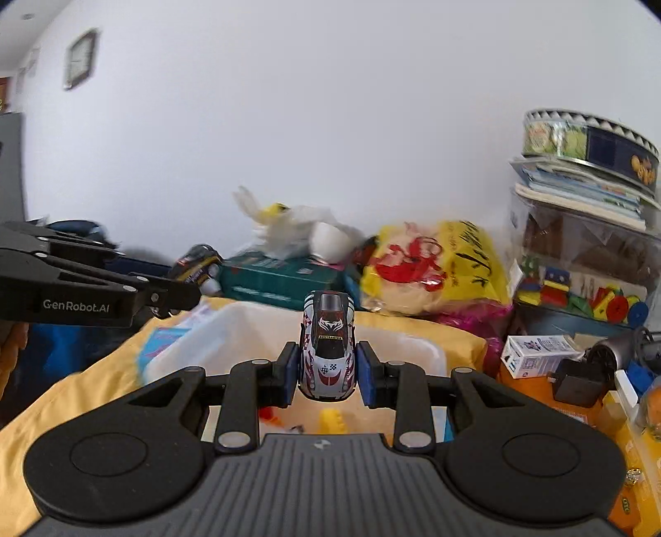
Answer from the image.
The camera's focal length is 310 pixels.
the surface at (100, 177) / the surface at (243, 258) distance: 81.9 cm
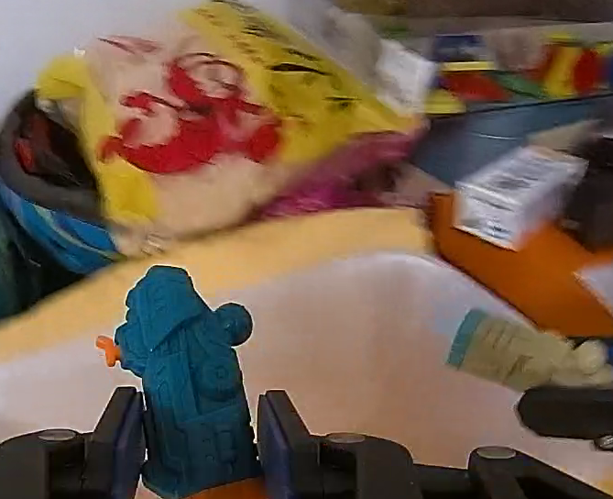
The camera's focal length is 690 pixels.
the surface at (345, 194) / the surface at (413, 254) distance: 20.3 cm
